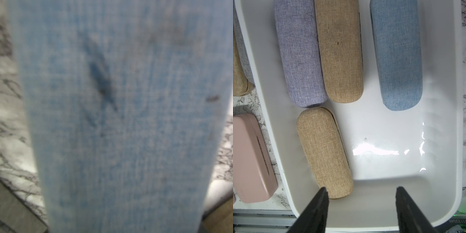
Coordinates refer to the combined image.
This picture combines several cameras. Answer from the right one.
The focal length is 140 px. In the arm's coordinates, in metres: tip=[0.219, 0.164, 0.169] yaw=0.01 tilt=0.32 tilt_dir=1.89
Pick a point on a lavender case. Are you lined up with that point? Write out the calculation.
Lavender case: at (300, 57)
Going straight down, the gripper lands at: (371, 135)
Offset right in the picture ≈ -0.105 m
Offset up in the picture ≈ 0.115 m
Picture right, in the arm's axes = (cos(yaw), sin(yaw)) = (cos(0.01), sin(0.01)) = (1.000, 0.010)
Picture up, in the arm's axes = (-sin(yaw), cos(yaw)) = (-0.010, 1.000)
Move = offset right * picture right + offset up * picture up = -0.105 * (1.000, 0.010) + 0.115 * (-0.010, 1.000) = (-0.106, 0.114) m
New position = tip + move = (0.219, 0.164) + (-0.106, 0.114) = (0.113, 0.278) m
Length of the move = sqrt((-0.106)^2 + 0.114^2) = 0.156 m
Lined up (within 0.02 m)? 0.156 >= 0.02, so no
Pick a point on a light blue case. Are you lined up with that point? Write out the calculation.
Light blue case: at (396, 55)
Going straight down, the gripper lands at: (371, 135)
Offset right in the picture ≈ 0.032 m
Offset up in the picture ≈ 0.117 m
Picture right, in the arm's axes = (cos(yaw), sin(yaw)) = (cos(0.01), sin(0.01)) = (1.000, 0.010)
Picture up, in the arm's axes = (-sin(yaw), cos(yaw)) = (-0.010, 1.000)
Move = offset right * picture right + offset up * picture up = 0.032 * (1.000, 0.010) + 0.117 * (-0.010, 1.000) = (0.031, 0.117) m
New position = tip + move = (0.219, 0.164) + (0.031, 0.117) = (0.250, 0.281) m
Length of the move = sqrt(0.031^2 + 0.117^2) = 0.121 m
Lined up (within 0.02 m)? 0.121 >= 0.02, so no
